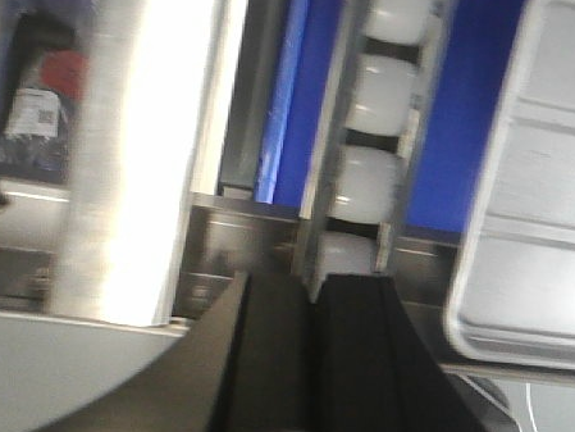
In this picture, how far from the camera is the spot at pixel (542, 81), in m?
0.232m
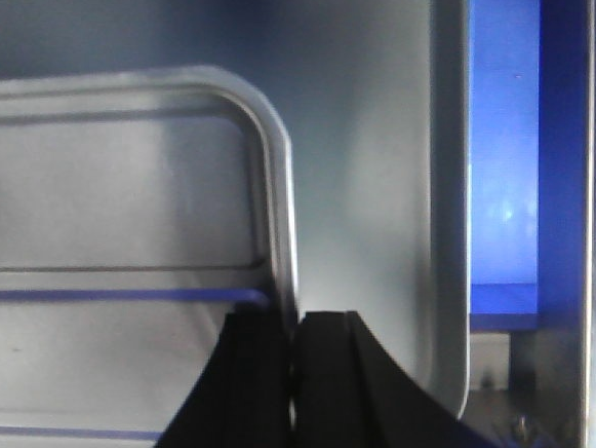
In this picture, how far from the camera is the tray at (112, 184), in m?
0.120m
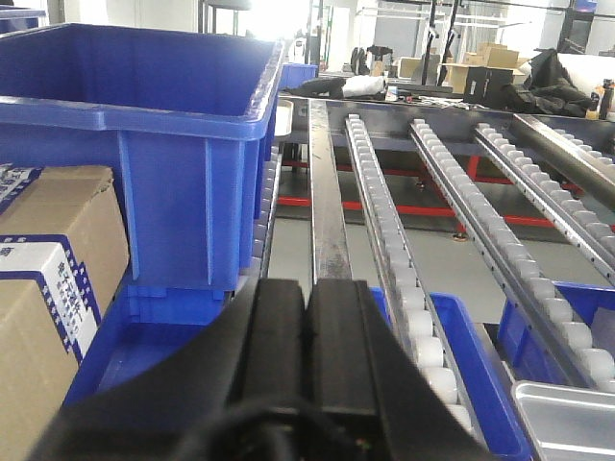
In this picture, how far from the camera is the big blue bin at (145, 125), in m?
0.342m
